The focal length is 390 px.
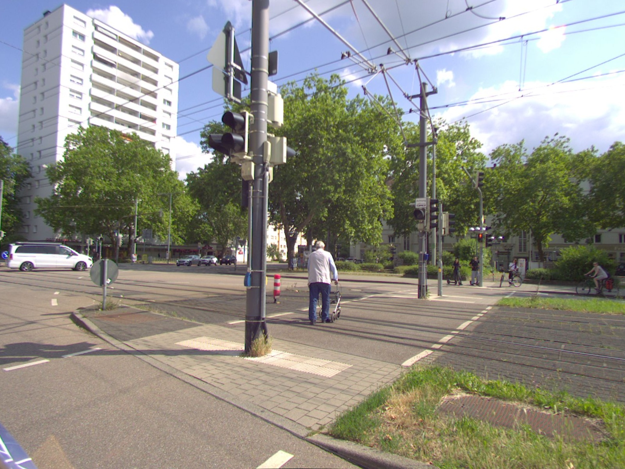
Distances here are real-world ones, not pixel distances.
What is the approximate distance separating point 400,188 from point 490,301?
4771 cm

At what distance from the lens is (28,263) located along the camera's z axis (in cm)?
2550

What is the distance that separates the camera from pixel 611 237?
6646 cm

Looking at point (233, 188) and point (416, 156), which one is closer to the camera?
point (233, 188)

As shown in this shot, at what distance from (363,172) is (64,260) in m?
23.5

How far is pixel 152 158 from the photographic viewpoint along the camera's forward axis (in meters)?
62.2

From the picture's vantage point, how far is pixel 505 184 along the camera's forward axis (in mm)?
53420

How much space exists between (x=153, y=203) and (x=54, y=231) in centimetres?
1481

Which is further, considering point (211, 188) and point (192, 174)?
point (192, 174)

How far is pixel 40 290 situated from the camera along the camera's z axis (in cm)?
1473

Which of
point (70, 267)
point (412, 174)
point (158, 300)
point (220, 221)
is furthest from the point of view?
point (220, 221)

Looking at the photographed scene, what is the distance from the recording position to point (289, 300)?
12.9 meters

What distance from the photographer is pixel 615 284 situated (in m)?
19.3

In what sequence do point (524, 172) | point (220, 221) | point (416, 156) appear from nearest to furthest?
point (524, 172)
point (416, 156)
point (220, 221)

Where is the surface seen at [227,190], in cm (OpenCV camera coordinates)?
(-765, -382, 3501)

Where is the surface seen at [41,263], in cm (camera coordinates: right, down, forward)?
(-1847, 192, 2595)

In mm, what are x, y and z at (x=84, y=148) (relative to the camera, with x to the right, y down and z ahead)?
(-36567, -13363, 61313)

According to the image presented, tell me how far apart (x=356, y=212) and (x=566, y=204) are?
27312 millimetres

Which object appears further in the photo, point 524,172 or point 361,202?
point 524,172

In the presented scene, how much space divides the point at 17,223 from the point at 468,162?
78.1 m

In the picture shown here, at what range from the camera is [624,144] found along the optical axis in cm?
4872

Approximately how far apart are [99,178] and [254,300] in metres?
54.0

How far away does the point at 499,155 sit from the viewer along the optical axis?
185 ft
